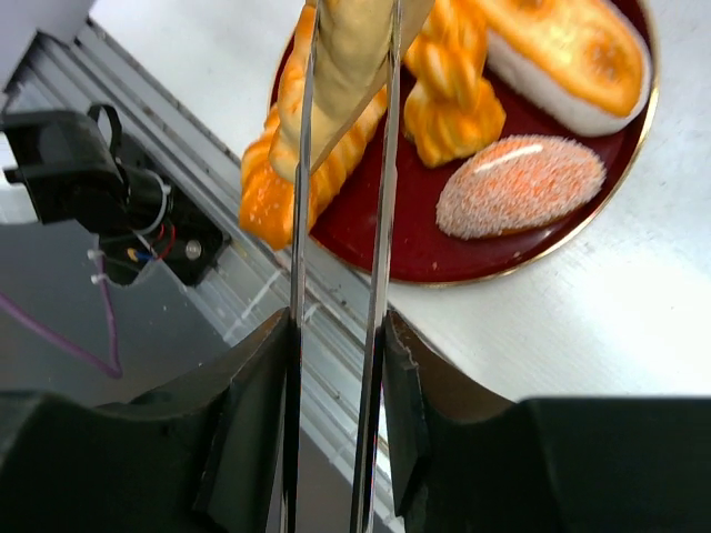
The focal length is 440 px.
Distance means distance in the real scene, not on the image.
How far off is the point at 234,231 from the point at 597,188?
319mm

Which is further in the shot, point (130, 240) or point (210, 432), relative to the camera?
point (130, 240)

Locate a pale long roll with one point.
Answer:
(347,49)

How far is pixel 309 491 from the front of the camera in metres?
0.383

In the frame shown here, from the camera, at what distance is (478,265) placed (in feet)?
1.112

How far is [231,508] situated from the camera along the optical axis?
0.079 metres

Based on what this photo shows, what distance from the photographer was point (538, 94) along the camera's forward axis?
0.307 meters

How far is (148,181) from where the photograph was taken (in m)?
0.422

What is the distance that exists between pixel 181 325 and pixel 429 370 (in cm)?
40.1

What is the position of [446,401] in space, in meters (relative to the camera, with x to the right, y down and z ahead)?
(0.016, 0.022, 0.075)

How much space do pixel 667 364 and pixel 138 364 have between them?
0.475 m

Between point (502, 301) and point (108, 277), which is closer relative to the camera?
point (502, 301)

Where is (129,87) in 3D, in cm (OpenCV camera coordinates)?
(-26.7, -21.9, 50.7)

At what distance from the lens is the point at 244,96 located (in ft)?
1.434

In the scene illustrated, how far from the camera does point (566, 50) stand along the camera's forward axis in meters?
0.287

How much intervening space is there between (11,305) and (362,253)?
1.518 feet

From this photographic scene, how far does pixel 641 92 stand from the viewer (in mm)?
281

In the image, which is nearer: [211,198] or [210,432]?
[210,432]
